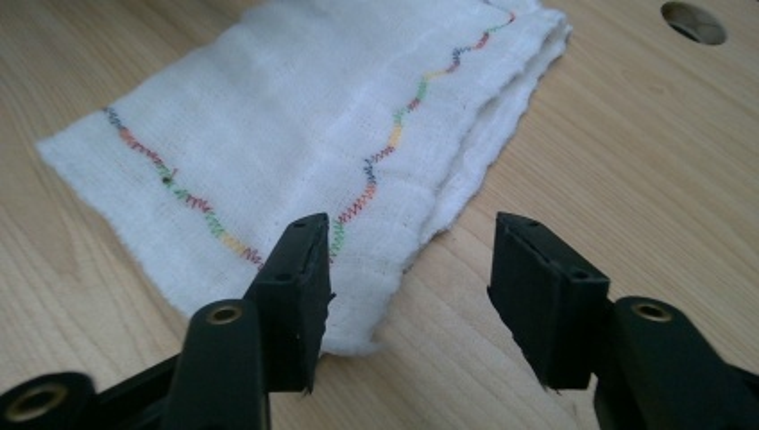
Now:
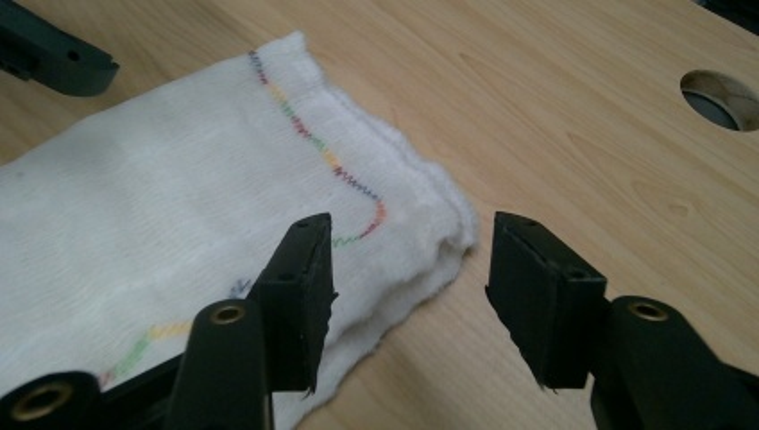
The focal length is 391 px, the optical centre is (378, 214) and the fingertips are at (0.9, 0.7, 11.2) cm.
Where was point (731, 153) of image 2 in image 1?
[699, 59]
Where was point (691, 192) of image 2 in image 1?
[667, 80]
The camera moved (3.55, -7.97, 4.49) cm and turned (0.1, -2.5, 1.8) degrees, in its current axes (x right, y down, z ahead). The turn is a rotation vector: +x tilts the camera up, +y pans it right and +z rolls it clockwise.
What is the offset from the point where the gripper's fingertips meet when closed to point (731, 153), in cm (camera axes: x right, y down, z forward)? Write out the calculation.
Match in image 1: (699, 59)
Lens distortion: small
Without the rotation = (699, 59) rotated by (-0.1, 2.5, -1.8) degrees = (723, 43)
Disparity in y = 43 - 153 = -110 px
Pixels from centre = 43 - 214 = -171 px
Depth = (focal length · move down - pixels from centre · move ahead) / disparity = (391 · (-7.97) - (-171) · 4.49) / (-110) = (-3116.27 - (-767.79)) / (-110) = -2348.48 / (-110) = 21.3 cm
Right of the camera ≈ 19.4 cm
Down from the camera ≈ -3.4 cm
From the fingertips = (right, down, depth) - fingertips = (19.4, -3.4, 21.3) - (0.9, 0.7, 11.2) = (18.5, -4.1, 10.1) cm
Between the fingers? no
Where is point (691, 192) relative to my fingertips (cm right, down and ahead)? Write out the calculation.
Match in image 1: (667, 80)
Lens distortion: small
Without the rotation = (667, 80) rotated by (-0.1, 2.5, -1.8) degrees = (690, 67)
Disparity in y = 67 - 192 = -125 px
Pixels from centre = 67 - 214 = -147 px
Depth = (focal length · move down - pixels from centre · move ahead) / disparity = (391 · (-7.97) - (-147) · 4.49) / (-125) = (-3116.27 - (-660.03)) / (-125) = -2456.24 / (-125) = 19.6 cm
Right of the camera ≈ 15.9 cm
Down from the camera ≈ -1.1 cm
From the fingertips = (right, down, depth) - fingertips = (15.9, -1.1, 19.6) - (0.9, 0.7, 11.2) = (15.0, -1.8, 8.4) cm
Between the fingers? no
